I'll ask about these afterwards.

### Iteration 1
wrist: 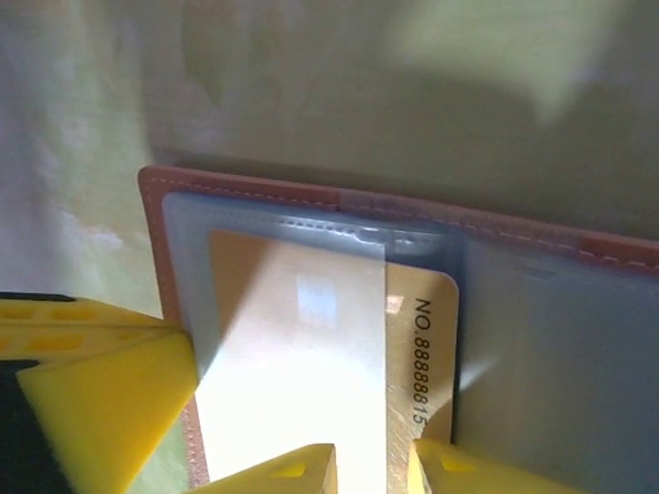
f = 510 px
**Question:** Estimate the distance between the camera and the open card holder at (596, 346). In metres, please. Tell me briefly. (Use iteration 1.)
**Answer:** I'd say 0.071 metres.


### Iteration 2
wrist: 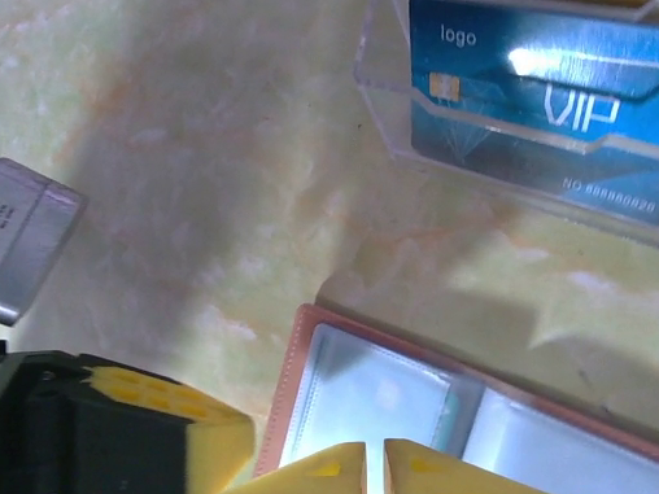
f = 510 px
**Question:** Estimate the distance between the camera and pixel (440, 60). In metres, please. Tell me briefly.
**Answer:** Looks like 0.160 metres.

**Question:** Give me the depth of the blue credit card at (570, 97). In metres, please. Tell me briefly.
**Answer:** 0.140 metres from the camera.

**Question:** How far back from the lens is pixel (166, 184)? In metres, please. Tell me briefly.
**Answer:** Close to 0.275 metres.

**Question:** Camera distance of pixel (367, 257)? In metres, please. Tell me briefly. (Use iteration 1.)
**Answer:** Estimated at 0.089 metres.

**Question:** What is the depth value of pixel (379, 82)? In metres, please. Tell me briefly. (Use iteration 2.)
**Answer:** About 0.200 metres.


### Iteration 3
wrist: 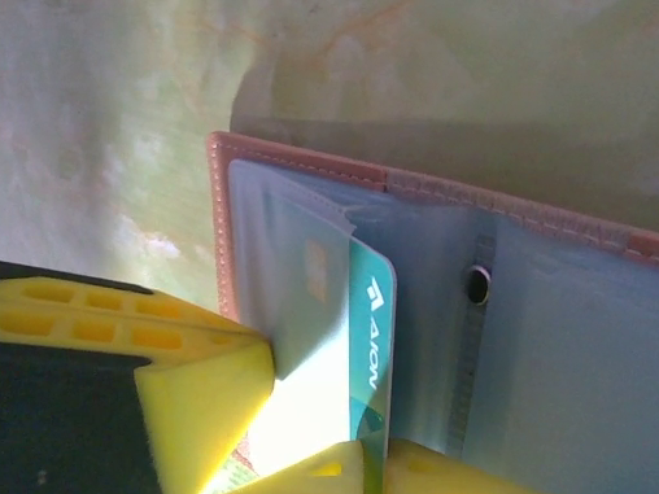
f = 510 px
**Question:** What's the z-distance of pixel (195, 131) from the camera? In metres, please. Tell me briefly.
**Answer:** Maybe 0.142 metres.


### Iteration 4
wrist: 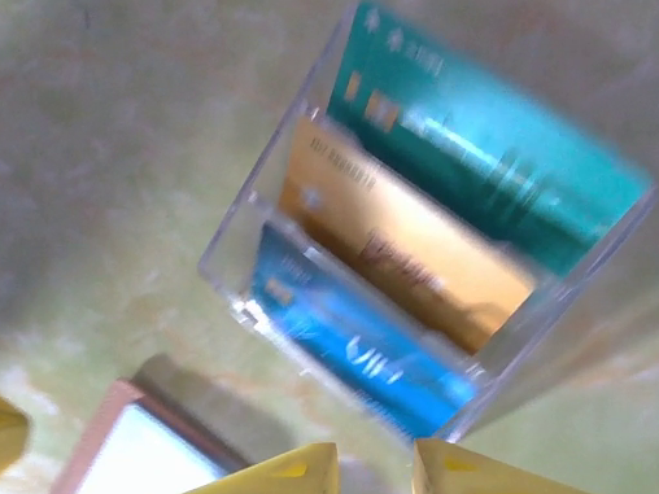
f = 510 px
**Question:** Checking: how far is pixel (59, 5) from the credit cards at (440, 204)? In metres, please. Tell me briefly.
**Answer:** Roughly 0.225 metres in a straight line.

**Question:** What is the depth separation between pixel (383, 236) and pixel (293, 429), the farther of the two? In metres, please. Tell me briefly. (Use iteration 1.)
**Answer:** Pixel (293, 429) is 0.031 metres farther back.

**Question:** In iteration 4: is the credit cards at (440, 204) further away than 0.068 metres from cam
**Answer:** Yes.

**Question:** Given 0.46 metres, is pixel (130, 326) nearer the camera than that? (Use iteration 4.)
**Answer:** Yes.

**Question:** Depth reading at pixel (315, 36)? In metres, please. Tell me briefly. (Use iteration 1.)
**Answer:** It's 0.090 metres away.

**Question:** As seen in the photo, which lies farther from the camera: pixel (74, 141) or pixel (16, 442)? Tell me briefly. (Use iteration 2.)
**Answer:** Pixel (74, 141) sits farther back.

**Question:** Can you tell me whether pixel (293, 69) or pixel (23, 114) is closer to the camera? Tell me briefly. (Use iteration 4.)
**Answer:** Pixel (293, 69), I think.

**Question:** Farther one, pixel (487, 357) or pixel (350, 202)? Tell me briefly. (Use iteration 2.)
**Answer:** That's pixel (350, 202).

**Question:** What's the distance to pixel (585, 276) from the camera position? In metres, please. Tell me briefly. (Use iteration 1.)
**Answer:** Around 0.069 metres.

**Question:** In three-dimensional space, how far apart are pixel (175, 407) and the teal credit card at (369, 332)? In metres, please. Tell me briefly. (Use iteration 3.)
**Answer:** It's about 0.041 metres.

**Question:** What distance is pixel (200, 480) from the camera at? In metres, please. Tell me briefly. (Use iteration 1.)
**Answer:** 0.159 metres.

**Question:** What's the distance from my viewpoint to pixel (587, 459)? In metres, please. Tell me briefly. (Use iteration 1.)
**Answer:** 0.076 metres from the camera.

